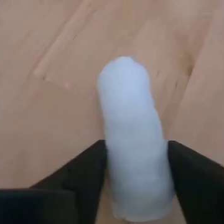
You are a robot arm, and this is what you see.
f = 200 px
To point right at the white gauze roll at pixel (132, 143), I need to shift 5 millimetres to the left and 8 millimetres up.
